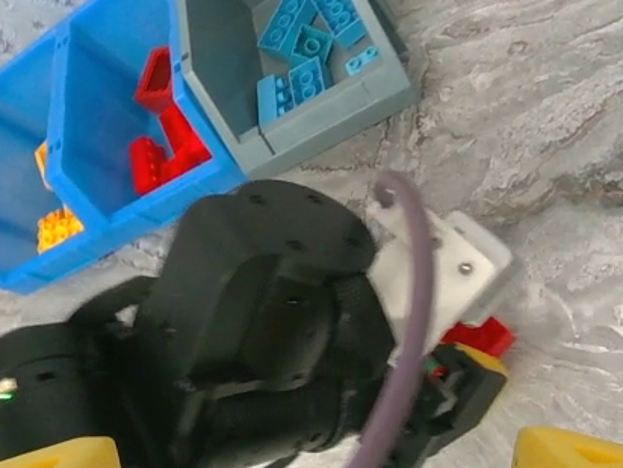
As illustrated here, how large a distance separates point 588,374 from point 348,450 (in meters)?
0.164

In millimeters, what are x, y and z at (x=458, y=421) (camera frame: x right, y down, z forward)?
(74, 94, 295)

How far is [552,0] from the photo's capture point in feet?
1.463

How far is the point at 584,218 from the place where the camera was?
1.238ft

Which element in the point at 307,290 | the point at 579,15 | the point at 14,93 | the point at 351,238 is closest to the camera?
the point at 307,290

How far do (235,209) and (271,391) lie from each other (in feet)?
0.263

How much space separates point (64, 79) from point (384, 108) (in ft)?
1.055

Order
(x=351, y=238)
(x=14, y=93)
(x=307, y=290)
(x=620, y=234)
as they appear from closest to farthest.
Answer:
(x=307, y=290), (x=351, y=238), (x=620, y=234), (x=14, y=93)

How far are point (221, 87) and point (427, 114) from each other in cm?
16.9

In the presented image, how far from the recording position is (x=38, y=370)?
0.204 meters

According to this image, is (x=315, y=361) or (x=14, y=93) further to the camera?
(x=14, y=93)

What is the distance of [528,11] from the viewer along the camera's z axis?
0.455 m

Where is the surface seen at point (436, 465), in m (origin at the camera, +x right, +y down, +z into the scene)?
(0.079, 0.146, 0.371)

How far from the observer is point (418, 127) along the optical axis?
469 mm

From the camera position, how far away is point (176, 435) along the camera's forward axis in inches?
8.09

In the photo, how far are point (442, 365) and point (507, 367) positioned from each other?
10.1 centimetres

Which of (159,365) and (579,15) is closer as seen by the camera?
(159,365)

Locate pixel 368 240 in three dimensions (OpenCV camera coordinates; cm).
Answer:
(2.1, 0.2, 22.4)

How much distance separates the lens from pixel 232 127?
47.7 centimetres

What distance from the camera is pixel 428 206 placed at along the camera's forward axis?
43.9 cm

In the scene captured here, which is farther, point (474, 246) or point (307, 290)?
point (474, 246)

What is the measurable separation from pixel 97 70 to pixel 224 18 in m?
0.158

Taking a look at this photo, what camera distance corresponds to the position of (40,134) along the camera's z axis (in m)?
0.711
